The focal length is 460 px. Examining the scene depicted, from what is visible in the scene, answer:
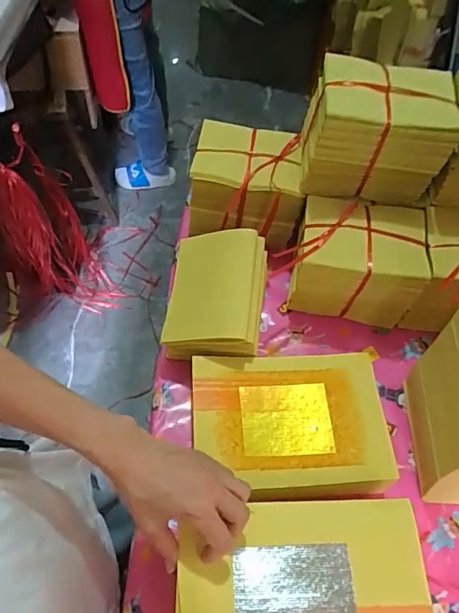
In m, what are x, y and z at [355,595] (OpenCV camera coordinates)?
(0.114, 0.260, 0.405)

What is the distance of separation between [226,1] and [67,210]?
1180 millimetres

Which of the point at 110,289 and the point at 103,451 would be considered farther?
the point at 110,289

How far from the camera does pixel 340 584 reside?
0.410 m

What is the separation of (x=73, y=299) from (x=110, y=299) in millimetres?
120

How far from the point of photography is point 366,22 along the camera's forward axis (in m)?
1.343

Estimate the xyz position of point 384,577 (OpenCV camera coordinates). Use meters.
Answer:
(0.142, 0.249, 0.414)

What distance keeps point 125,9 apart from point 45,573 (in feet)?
4.575

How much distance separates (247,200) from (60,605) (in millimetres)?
524

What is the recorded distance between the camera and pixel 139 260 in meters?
1.608

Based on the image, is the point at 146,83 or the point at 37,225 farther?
the point at 146,83

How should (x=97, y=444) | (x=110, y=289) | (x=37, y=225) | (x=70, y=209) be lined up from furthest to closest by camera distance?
(x=110, y=289) → (x=70, y=209) → (x=37, y=225) → (x=97, y=444)

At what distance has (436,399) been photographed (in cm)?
59.1

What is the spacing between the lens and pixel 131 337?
1.489 meters

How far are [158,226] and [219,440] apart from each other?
4.172 ft

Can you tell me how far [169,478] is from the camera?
0.377 m

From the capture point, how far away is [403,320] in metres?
0.667

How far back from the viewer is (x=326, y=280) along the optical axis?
0.610 meters

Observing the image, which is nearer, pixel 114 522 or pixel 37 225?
pixel 114 522

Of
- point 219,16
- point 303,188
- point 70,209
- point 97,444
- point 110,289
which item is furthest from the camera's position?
point 219,16

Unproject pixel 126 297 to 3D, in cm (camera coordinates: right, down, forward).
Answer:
(-34.9, -2.9, 154.8)

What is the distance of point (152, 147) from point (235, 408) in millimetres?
1336

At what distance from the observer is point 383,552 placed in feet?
1.390
